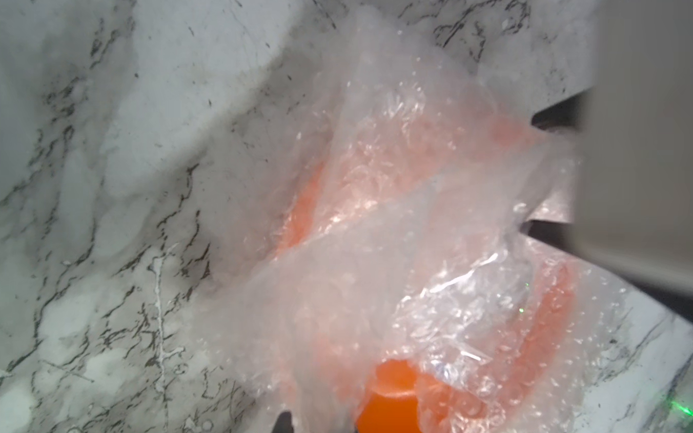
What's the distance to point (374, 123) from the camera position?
approx. 14.9 cm

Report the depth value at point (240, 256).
approx. 13.6 cm

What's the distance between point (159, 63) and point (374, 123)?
approx. 8.5 cm

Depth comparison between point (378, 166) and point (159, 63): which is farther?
point (378, 166)

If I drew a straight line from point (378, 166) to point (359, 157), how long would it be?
approx. 1.0 cm

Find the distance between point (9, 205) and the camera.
approx. 10.4 cm

